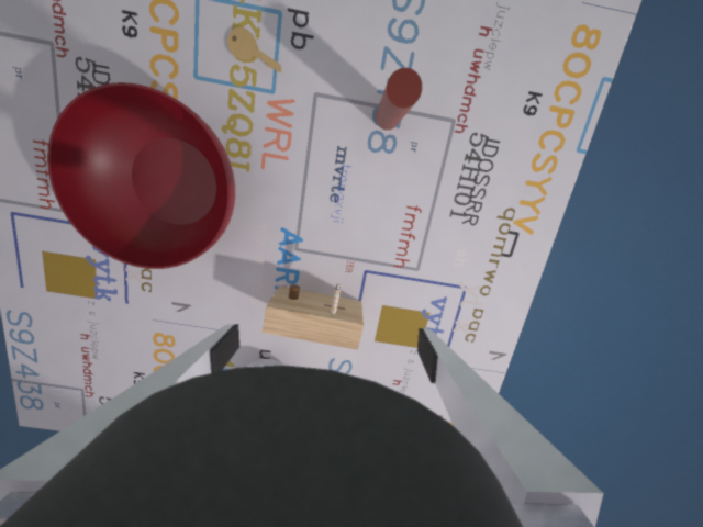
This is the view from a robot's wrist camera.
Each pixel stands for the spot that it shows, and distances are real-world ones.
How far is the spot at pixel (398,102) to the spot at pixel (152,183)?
224 millimetres

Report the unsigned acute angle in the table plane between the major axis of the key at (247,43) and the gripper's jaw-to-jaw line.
39 degrees

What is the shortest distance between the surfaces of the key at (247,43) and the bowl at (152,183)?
61 millimetres

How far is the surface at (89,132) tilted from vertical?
28 degrees

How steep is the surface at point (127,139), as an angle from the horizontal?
37 degrees

